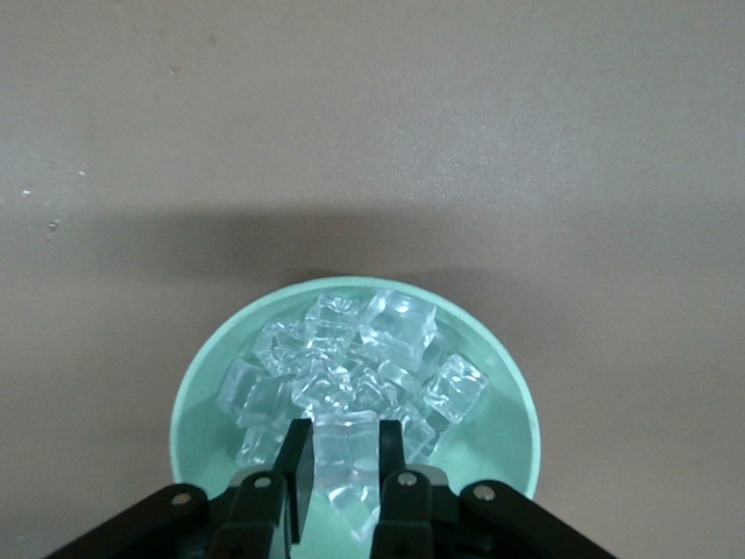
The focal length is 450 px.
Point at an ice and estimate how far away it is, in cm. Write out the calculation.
Position in the image: (454, 390)
Opposite edges: (437, 411), (473, 366)
Size in pixels = sqrt((473 - 437)**2 + (411 - 366)**2) = 58 px
True size ~ 2.4 cm
Depth = focal length * true size / size in pixels = 450 * 2.4 / 58 = 18.6 cm
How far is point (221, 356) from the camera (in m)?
0.174
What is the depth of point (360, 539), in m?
0.198
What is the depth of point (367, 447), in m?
0.188
